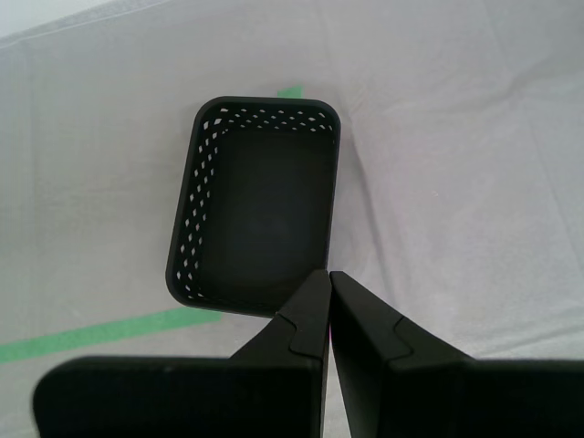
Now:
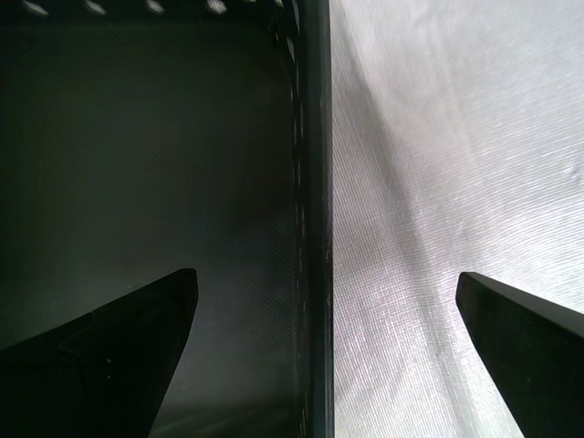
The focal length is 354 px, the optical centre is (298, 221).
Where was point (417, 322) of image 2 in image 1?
[372, 244]
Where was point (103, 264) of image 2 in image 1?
[258, 208]
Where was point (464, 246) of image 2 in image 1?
[391, 216]
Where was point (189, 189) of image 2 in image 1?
[293, 185]
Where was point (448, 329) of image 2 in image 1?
[384, 249]
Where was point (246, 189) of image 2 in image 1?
[313, 187]
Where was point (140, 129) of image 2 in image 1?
[280, 164]
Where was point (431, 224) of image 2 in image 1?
[379, 207]
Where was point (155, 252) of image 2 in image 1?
[277, 206]
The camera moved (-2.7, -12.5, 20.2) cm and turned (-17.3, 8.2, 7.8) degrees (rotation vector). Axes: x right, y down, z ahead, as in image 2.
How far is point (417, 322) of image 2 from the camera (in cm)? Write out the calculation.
Match in image 1: (372, 244)
Lens distortion: small
Corrected for the turn = (372, 244) rotated by (17.3, -8.2, -7.8) degrees = (317, 129)
Parallax in y = 129 - 322 = -193 px
Pixels from centre = 129 - 221 = -92 px
Depth = (focal length × move down - pixels from centre × move ahead) / parallax = (354 × (-12.5) - (-92) × 20.2) / (-193) = (-4425 - (-1858.4)) / (-193) = -2566.6 / (-193) = 13.3 cm
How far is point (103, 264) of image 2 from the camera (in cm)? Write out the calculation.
Match in image 1: (258, 208)
Lens distortion: small
Corrected for the turn = (258, 208) rotated by (17.3, -8.2, -7.8) degrees = (192, 104)
Parallax in y = 104 - 264 = -160 px
Pixels from centre = 104 - 221 = -117 px
Depth = (focal length × move down - pixels from centre × move ahead) / parallax = (354 × (-12.5) - (-117) × 20.2) / (-160) = (-4425 - (-2363.4)) / (-160) = -2061.6 / (-160) = 12.9 cm
